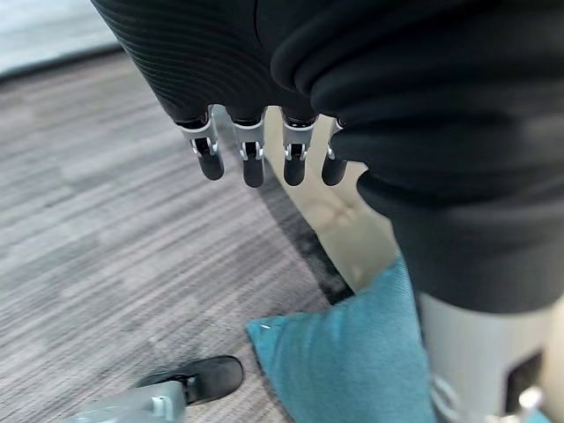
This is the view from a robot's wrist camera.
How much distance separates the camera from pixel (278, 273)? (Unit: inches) About 24 in.
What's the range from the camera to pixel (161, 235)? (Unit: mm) About 600 mm.
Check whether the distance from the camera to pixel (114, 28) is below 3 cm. No.
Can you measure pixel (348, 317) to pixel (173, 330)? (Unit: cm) About 37 cm.
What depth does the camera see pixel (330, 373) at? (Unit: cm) About 33 cm.
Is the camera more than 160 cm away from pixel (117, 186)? No.
